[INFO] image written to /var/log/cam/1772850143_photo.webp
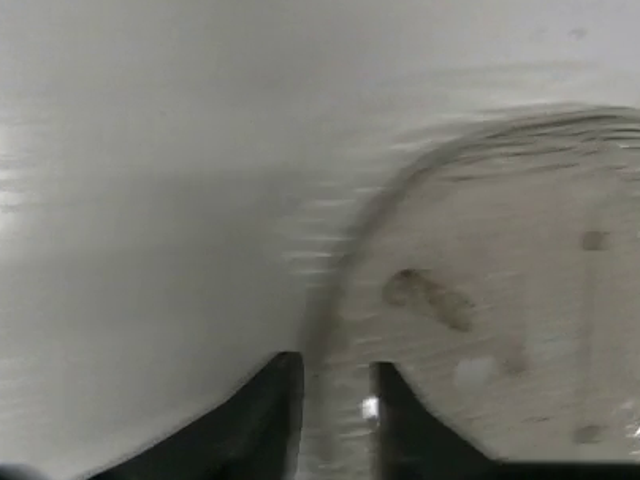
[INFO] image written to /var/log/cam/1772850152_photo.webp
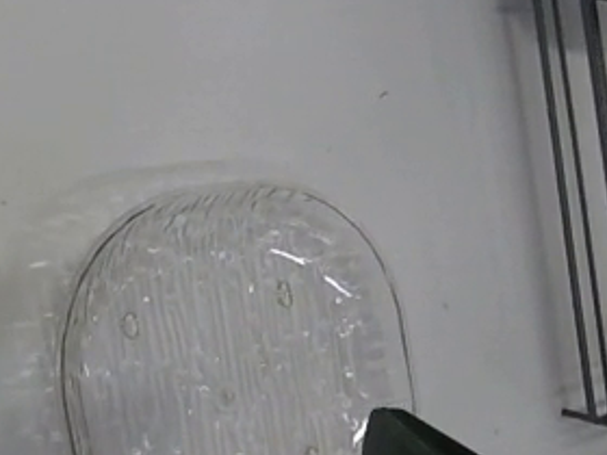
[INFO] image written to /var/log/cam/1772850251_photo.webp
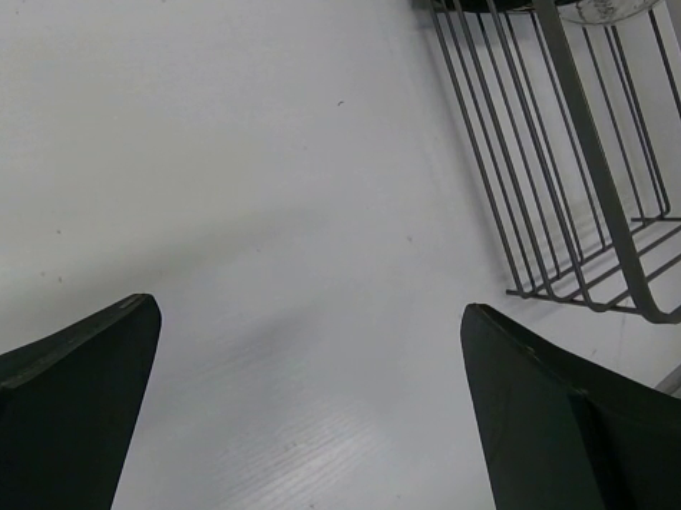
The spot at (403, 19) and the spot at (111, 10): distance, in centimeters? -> 18.6 cm
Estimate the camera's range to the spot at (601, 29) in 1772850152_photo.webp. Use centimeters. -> 46.6 cm
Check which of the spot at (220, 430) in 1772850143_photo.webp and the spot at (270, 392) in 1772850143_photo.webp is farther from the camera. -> the spot at (270, 392) in 1772850143_photo.webp
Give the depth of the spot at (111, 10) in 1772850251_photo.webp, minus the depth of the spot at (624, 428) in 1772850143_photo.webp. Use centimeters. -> 6.0 cm
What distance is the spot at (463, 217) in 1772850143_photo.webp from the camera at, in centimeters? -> 16.8 cm
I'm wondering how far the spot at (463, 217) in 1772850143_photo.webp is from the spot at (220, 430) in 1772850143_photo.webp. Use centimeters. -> 9.7 cm
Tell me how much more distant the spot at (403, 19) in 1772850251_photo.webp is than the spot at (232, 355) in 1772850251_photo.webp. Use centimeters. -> 9.0 cm
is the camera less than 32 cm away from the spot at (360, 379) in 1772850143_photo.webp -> yep
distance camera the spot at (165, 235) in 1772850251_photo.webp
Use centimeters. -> 26.5 cm
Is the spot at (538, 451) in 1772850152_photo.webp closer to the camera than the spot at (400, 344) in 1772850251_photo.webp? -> nope
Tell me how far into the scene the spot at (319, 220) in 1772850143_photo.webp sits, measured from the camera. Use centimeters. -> 15.3 cm
